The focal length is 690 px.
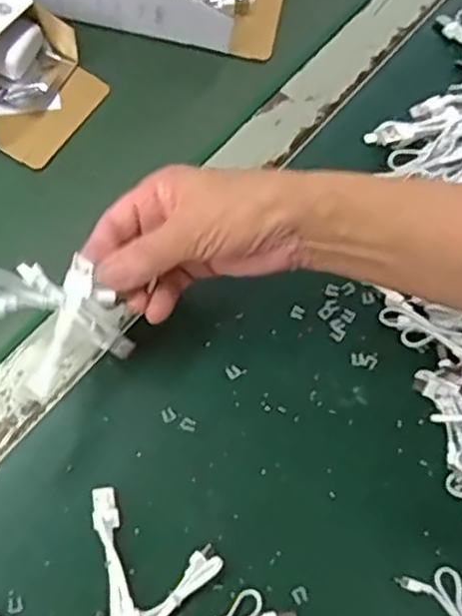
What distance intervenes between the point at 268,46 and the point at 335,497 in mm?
340

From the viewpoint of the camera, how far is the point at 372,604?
41.0 centimetres

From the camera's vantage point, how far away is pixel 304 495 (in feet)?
1.385

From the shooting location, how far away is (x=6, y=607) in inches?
14.30

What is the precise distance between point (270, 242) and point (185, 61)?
237 millimetres

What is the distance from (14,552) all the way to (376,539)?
209mm

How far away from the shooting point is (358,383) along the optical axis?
454 millimetres

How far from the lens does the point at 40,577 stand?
14.74 inches

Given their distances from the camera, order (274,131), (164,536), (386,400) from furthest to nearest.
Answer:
(274,131), (386,400), (164,536)

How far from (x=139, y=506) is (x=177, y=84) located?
0.314 meters

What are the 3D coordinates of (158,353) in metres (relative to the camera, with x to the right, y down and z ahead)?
(-0.047, 0.029, 0.433)

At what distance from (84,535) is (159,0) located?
1.205ft

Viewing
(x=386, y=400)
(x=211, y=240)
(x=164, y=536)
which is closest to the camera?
(x=211, y=240)

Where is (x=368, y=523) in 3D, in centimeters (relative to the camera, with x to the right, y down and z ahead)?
(7.8, 12.6, 42.4)

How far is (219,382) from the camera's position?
43.6cm

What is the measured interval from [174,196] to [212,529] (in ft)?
0.631

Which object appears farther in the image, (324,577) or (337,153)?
(337,153)

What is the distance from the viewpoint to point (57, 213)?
506 mm

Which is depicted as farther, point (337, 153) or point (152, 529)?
point (337, 153)

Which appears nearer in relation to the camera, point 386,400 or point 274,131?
point 386,400

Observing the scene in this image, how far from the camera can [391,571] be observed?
41.5 centimetres

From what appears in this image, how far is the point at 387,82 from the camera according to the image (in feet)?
1.840

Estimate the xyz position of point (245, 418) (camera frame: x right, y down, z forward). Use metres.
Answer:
(0.007, 0.068, 0.431)
